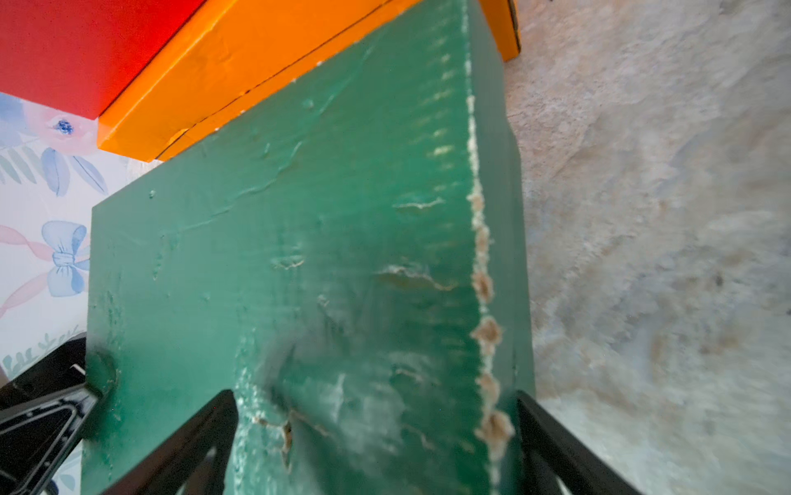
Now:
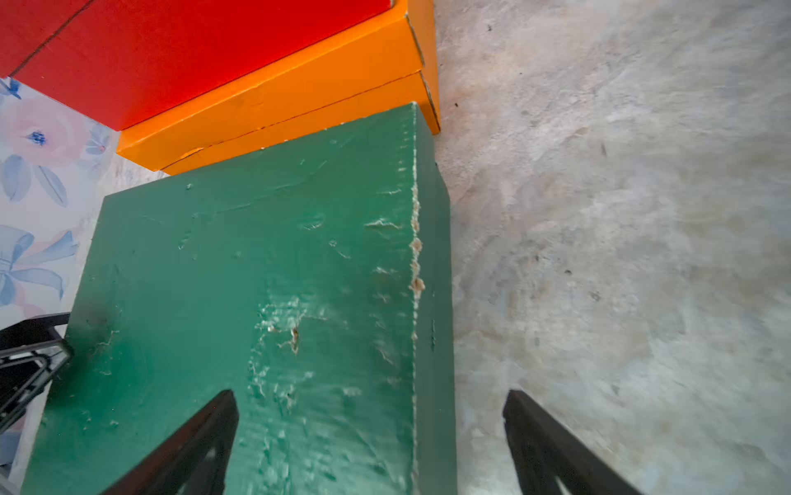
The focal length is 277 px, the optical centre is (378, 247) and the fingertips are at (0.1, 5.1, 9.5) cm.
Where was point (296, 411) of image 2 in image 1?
out of view
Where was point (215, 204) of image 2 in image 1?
[179, 220]
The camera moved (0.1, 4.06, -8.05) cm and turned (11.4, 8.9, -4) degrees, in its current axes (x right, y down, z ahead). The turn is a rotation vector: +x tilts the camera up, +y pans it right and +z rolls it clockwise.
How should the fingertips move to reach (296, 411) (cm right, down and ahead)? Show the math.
In image 1: out of view, so can't triangulate
Depth ≈ 14.6 cm
Right of the camera ≈ -4.3 cm
Down from the camera ≈ 8.0 cm
Offset = (right, down, depth) − fingertips = (-4.3, 8.0, 14.6) − (0.1, 5.1, 9.5) = (-4.4, 2.9, 5.1) cm
Between the fingers? no
